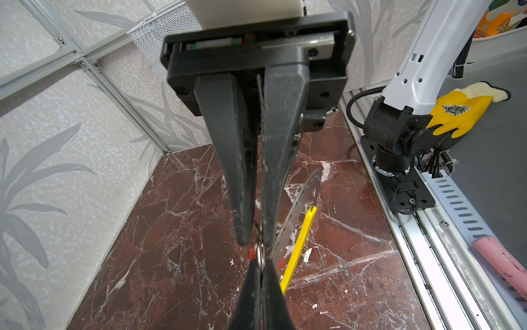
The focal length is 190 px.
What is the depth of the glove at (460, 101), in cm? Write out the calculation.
Physical size ≈ 9.1 cm
Opposite edges: (452, 90), (477, 121)
Size in the image = √((477 − 452)² + (121 − 90)²) = 40 px
Distance from the camera = focal length × physical size ÷ size in the image = 190 × 9.1 ÷ 40 = 43.2 cm
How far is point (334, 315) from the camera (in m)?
0.284
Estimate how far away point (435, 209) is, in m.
0.326
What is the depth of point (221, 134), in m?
0.089
